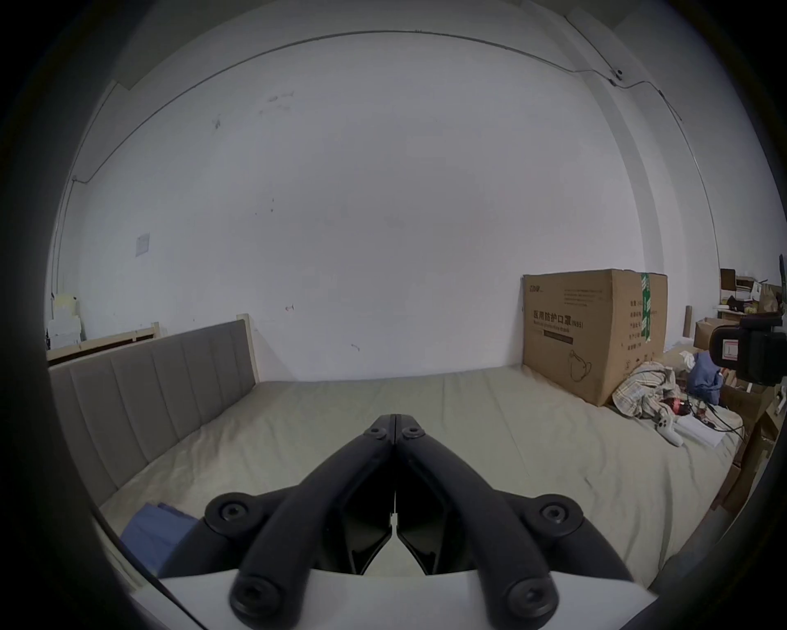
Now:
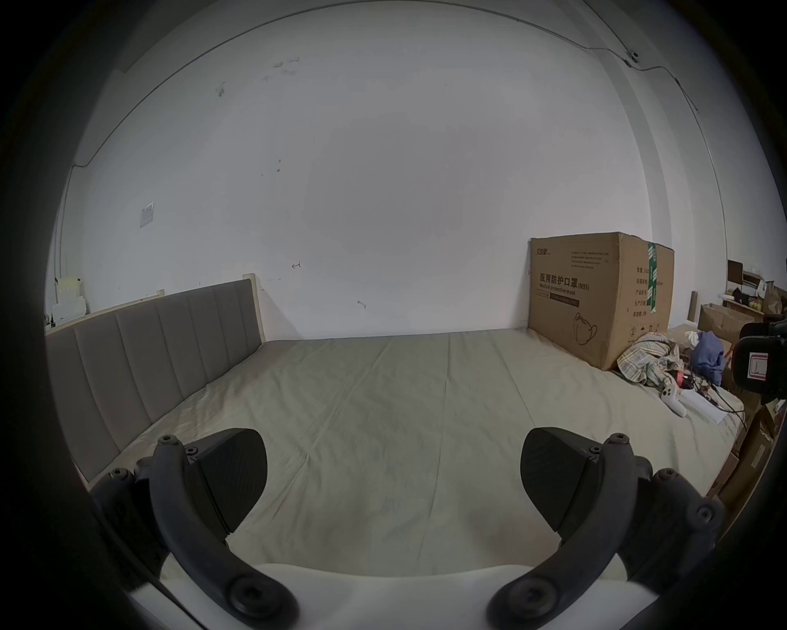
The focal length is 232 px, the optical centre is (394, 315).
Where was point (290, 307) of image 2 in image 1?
[283, 348]
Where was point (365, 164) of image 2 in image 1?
[357, 205]
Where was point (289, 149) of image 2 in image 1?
[283, 188]
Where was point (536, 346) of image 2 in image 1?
[531, 384]
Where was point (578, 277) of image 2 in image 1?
[572, 314]
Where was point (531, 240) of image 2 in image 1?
[524, 277]
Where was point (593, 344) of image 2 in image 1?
[588, 381]
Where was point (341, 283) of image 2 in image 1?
[334, 326]
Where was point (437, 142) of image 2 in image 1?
[429, 181]
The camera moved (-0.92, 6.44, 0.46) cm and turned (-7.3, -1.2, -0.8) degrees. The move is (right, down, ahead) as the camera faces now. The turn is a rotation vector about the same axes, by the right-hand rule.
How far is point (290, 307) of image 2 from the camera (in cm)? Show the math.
In image 1: (283, 348)
Lens distortion: too large to triangulate
Depth ≈ 116.3 cm
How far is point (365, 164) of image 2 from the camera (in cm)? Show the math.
In image 1: (357, 205)
Lens distortion: too large to triangulate
Depth ≈ 99.6 cm
